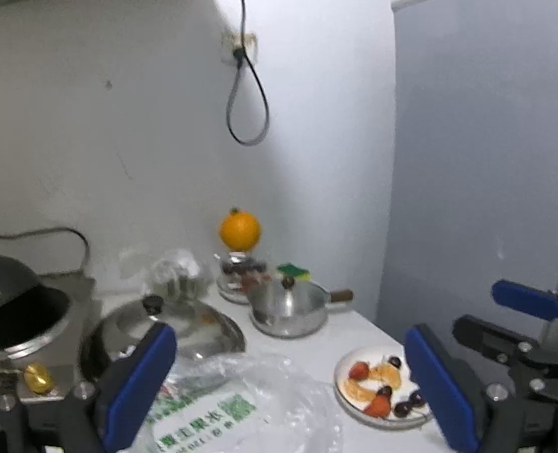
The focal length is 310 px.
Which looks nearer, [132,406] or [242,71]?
[132,406]

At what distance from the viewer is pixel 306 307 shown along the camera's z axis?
24.89 inches

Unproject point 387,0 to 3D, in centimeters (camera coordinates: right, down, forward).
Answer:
(38.6, -83.9, 85.6)

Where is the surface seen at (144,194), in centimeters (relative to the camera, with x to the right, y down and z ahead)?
(-33.3, -8.2, 71.5)

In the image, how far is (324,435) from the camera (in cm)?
32.4

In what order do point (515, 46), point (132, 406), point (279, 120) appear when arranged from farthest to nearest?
point (279, 120), point (515, 46), point (132, 406)

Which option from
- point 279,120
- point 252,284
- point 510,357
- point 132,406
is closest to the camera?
point 132,406

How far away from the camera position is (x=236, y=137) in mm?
780

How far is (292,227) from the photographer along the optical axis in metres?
0.90

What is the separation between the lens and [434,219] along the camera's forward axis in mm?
638

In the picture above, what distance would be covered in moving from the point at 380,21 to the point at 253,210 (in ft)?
2.62

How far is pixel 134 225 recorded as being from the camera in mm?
719

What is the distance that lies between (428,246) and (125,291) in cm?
77.3

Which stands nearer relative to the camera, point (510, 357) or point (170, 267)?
point (510, 357)

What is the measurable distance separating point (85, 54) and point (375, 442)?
0.97 meters

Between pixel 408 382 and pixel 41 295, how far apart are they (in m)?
0.72

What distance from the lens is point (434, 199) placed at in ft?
2.08

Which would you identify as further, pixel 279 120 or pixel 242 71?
pixel 279 120

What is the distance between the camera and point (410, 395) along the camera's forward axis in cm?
37.7

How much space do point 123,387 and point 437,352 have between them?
0.10 m

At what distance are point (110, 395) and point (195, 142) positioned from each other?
735 mm

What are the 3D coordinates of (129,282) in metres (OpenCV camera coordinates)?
(-0.396, 0.142, 0.740)

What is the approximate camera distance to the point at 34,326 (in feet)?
1.25
